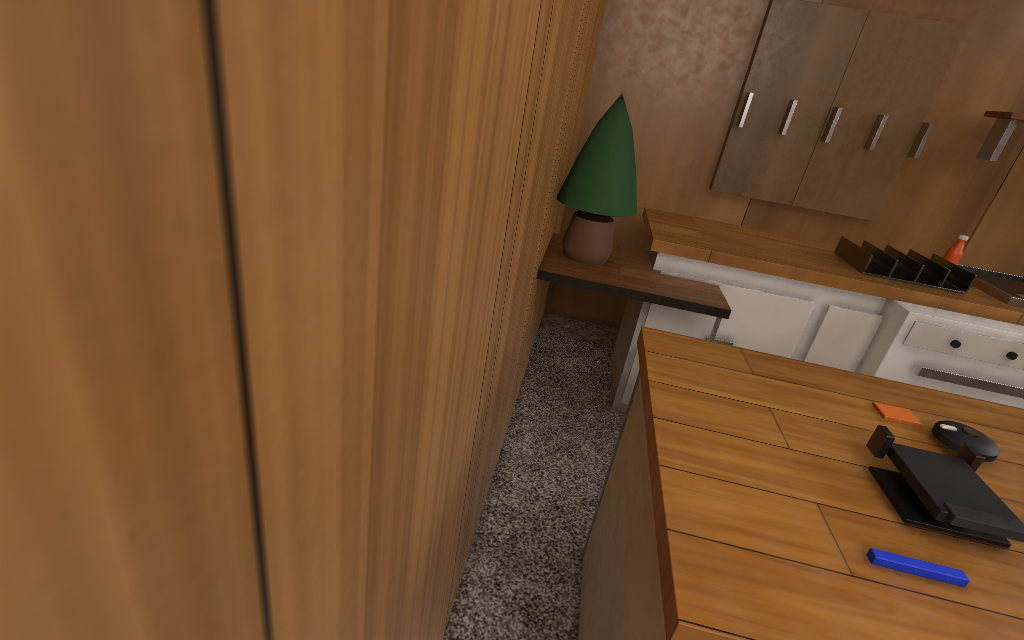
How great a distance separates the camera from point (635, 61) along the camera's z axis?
2745 mm

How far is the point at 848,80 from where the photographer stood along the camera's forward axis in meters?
2.543

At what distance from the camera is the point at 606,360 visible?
297.6cm

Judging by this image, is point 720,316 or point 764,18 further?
point 764,18

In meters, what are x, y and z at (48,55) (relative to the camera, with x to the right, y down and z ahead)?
(-0.109, -0.062, 0.118)

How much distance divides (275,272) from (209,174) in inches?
2.35

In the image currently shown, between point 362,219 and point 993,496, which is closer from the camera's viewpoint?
point 362,219

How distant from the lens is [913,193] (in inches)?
108.94

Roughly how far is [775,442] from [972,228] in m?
2.827

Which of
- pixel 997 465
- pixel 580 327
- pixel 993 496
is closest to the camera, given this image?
pixel 993 496

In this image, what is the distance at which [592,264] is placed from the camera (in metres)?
2.113

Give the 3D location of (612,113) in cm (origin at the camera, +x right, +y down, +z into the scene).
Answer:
(38.0, -78.1, 190.7)

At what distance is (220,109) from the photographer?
17.4 centimetres

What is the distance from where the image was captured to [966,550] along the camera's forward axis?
2.593ft

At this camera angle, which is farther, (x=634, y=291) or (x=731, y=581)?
(x=634, y=291)

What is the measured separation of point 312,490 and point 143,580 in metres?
0.133

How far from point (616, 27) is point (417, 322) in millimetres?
2798

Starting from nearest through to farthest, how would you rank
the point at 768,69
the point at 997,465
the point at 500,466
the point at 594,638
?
1. the point at 997,465
2. the point at 594,638
3. the point at 500,466
4. the point at 768,69

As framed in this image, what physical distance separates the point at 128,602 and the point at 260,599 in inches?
4.48

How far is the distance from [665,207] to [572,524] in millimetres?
1987

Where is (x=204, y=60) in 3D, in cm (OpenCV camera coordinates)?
(-9.9, -8.4, 16.3)

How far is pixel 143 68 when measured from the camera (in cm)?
14.2

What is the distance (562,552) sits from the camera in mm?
1718
